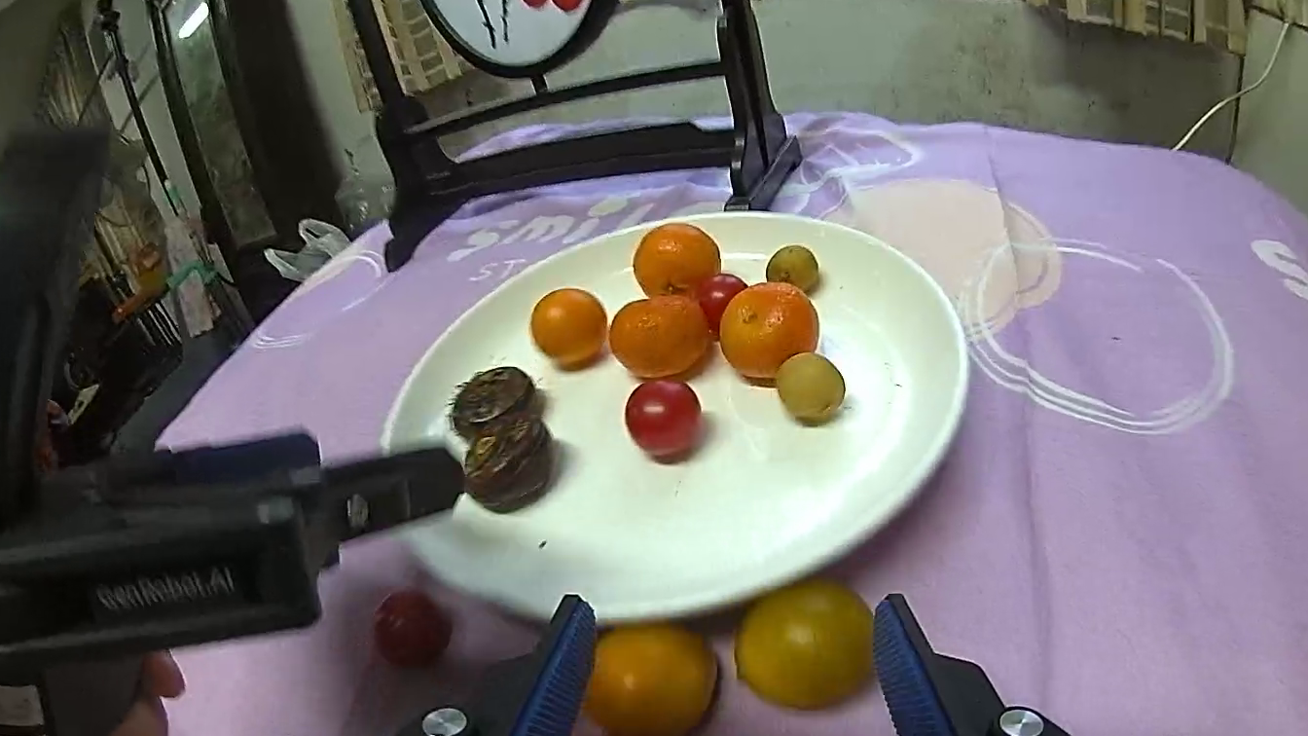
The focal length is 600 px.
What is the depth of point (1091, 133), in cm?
77.1
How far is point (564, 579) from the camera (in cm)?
20.2
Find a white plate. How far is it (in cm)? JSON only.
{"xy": [768, 500], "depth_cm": 21.8}
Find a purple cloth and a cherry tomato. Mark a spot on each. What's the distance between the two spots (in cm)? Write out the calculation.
Purple cloth: pixel (1195, 514), depth ≈ 17.6 cm
Cherry tomato: pixel (660, 409), depth ≈ 22.5 cm
Offset in the image plane ≈ 20.4 cm
Depth offset = 22.5 − 17.6 = 4.9 cm
Distance = √(offset in the image plane² + depth offset²) = √(20.4² + 4.9²) = 21.0 cm
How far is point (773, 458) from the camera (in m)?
0.232
